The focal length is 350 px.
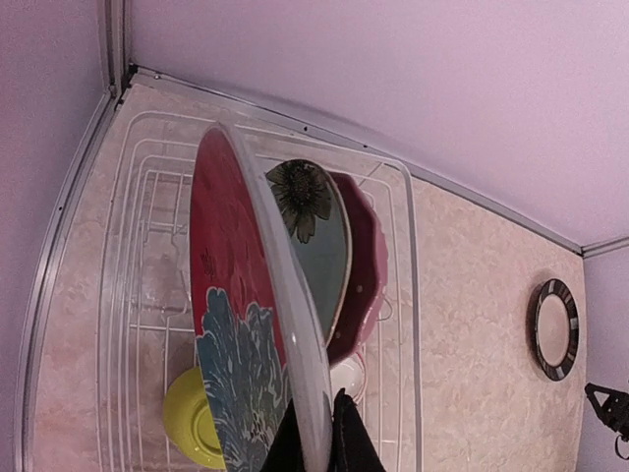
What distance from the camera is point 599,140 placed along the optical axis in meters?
0.409

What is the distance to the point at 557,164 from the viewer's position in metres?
0.498

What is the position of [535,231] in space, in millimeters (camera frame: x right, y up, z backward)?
(502, 12, -685)

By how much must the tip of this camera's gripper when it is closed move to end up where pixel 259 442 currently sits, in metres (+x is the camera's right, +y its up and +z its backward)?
(-0.025, -0.038, -0.037)

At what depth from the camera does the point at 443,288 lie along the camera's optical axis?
51.7 centimetres

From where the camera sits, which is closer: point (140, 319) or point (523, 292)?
point (140, 319)

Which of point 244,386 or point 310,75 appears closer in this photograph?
point 244,386

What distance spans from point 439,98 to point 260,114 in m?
0.249

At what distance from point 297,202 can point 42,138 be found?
0.276 metres

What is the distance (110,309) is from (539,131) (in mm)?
616

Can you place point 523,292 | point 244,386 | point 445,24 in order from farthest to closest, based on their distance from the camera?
point 523,292
point 445,24
point 244,386

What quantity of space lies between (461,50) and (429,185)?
262 millimetres

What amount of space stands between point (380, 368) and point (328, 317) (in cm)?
25.6

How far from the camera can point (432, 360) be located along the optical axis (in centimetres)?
47.4

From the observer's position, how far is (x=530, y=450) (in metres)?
0.520

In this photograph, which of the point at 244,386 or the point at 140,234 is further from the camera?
the point at 140,234

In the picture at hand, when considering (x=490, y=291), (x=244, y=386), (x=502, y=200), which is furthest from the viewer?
(x=502, y=200)

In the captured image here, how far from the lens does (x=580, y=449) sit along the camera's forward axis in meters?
0.601

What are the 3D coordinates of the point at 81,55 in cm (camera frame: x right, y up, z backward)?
(-26.1, 20.2, -28.9)

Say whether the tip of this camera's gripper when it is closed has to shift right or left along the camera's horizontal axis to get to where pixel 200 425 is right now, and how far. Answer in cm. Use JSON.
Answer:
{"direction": "left", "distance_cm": 10.4}

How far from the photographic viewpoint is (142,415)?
1.009 ft

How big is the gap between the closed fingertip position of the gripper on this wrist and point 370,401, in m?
0.370

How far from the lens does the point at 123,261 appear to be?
34.5cm

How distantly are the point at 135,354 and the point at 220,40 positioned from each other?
37.7 cm

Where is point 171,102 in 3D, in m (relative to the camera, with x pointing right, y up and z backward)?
(-0.193, 0.180, -0.417)

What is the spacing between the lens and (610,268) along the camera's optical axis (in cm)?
73.5

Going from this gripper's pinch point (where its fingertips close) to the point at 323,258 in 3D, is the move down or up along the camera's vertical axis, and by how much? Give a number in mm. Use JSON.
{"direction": "up", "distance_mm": 35}
